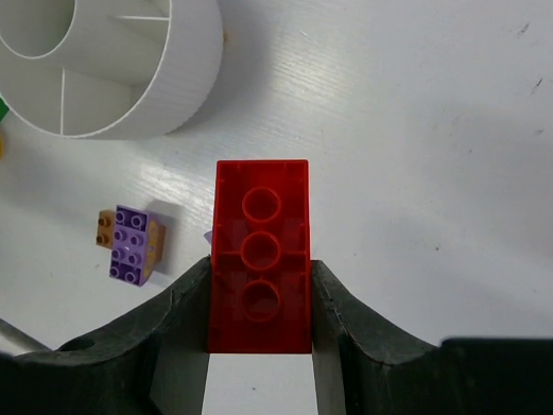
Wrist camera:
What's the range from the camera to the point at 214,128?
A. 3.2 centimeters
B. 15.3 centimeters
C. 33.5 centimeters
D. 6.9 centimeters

C

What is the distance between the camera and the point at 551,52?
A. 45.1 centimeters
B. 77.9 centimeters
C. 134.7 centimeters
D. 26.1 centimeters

D

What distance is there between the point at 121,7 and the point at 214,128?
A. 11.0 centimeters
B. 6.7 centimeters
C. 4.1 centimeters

A

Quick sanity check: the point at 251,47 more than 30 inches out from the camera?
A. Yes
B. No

B

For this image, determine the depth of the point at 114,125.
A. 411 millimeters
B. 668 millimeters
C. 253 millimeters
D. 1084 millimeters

C

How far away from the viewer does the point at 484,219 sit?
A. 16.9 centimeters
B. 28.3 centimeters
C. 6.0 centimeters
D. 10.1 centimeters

B

